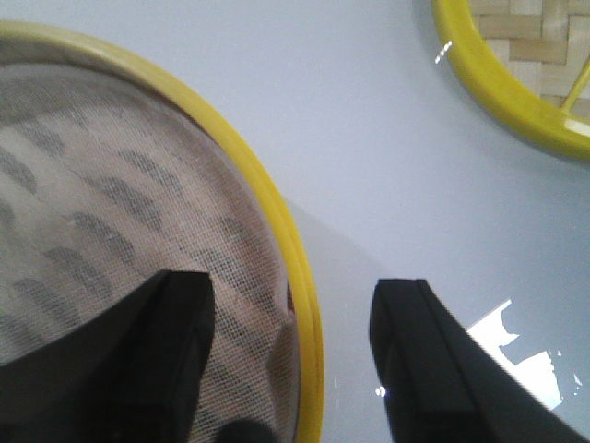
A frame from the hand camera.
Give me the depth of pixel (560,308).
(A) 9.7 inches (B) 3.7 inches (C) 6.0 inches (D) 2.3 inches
(A)
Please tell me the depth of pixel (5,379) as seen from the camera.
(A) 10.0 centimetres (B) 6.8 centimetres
(B)
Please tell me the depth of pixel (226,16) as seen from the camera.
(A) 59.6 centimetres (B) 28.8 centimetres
(B)
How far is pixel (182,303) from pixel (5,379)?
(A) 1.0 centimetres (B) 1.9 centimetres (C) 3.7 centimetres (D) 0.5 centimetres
(C)
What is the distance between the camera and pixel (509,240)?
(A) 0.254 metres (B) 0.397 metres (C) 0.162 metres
(A)
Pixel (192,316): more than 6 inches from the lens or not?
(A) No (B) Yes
(A)
